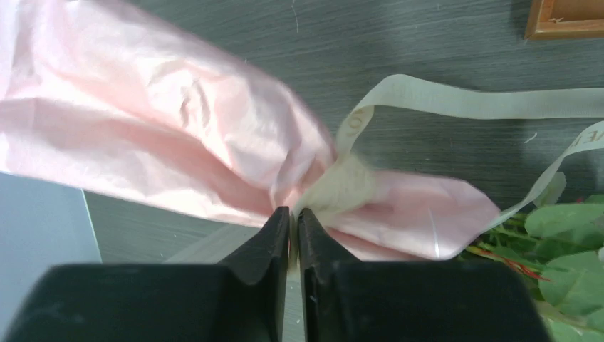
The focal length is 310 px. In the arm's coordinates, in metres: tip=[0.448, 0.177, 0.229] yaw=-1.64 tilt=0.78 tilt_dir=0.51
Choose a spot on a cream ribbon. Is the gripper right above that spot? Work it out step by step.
Cream ribbon: pixel (340, 192)
Where the gripper would land: (388, 149)
Offset right in the picture ≈ 0.018 m, ignoring height (the point only appears left of the landing spot because of the viewpoint)
Offset up in the picture ≈ 0.007 m, ignoring height (the point only appears below the landing spot because of the viewpoint)
Picture right, in the arm's axes = (cos(yaw), sin(yaw)) = (cos(-1.64), sin(-1.64)) = (-0.069, -0.998)
Picture up, in the arm's axes = (-sin(yaw), cos(yaw)) = (0.998, -0.069)
Move = offset right × picture right + offset up × picture up = 0.018 × (-0.069, -0.998) + 0.007 × (0.998, -0.069) = (0.006, -0.018) m
New position = tip + move = (0.448, 0.177) + (0.006, -0.018) = (0.454, 0.159) m
Distance to move = √(0.006² + (-0.018)²) = 0.019 m
Lined up (within 0.02 m)? 0.019 < 0.02, so yes
